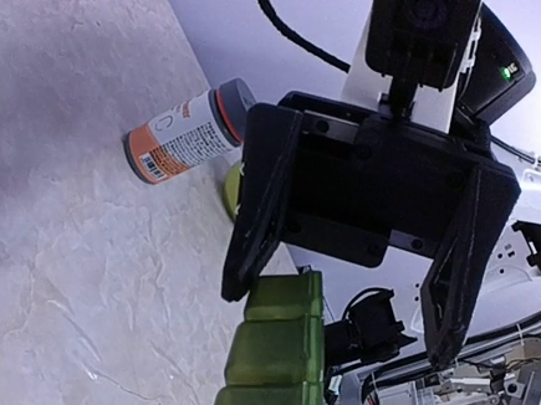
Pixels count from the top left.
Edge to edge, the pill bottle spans 50 mm.
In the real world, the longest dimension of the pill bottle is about 112 mm.
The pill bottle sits 325 mm from the camera.
